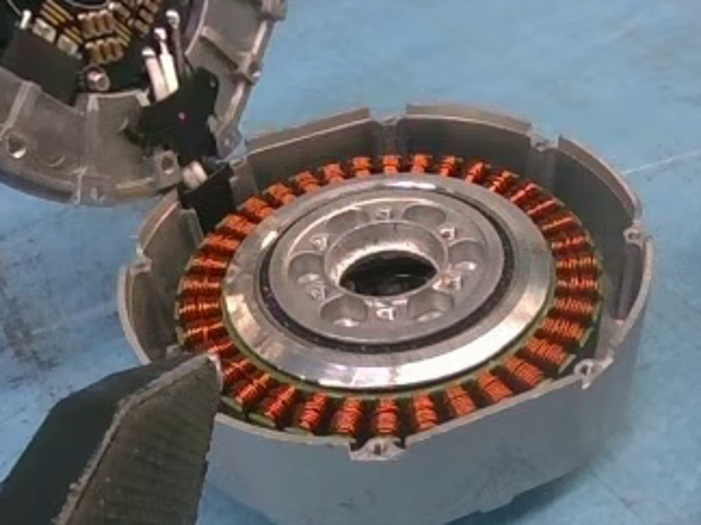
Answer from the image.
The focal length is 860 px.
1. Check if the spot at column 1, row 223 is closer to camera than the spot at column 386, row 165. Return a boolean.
false
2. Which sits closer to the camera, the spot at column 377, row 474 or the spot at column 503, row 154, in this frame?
It looks like the spot at column 377, row 474 is nearer.
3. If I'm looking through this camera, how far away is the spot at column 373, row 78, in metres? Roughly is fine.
Its depth is about 0.27 m.
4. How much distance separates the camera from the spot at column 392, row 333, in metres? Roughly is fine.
It's 0.14 m away.
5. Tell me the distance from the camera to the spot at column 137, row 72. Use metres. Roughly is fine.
0.17 m, roughly.
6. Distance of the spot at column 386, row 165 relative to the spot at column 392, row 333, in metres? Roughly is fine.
About 0.05 m apart.
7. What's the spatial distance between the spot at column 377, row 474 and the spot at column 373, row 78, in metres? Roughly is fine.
Close to 0.17 m.
